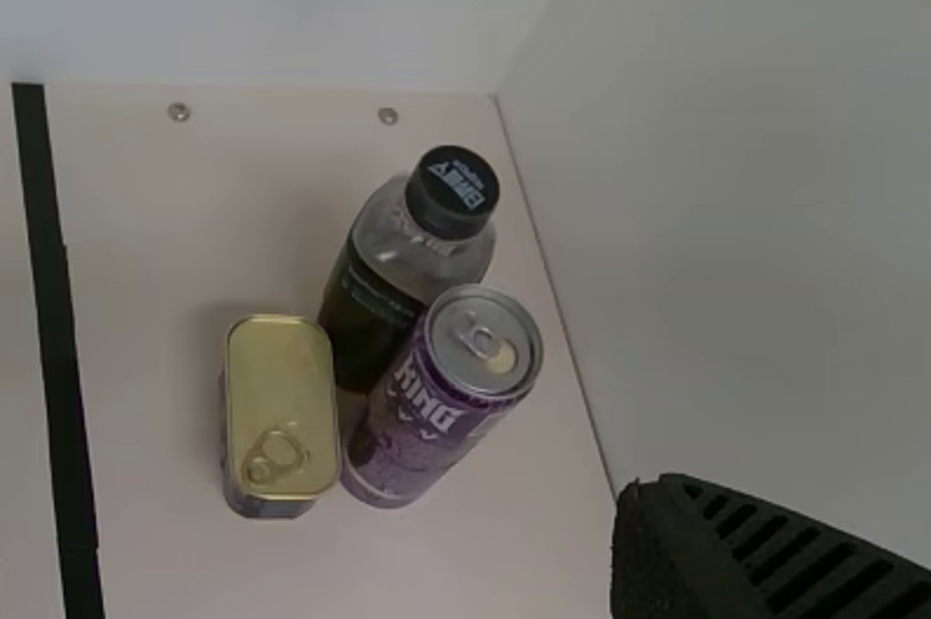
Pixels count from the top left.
The estimated width of the can at (467, 364) is 51 millimeters.
The depth of the can at (467, 364) is 388 millimeters.
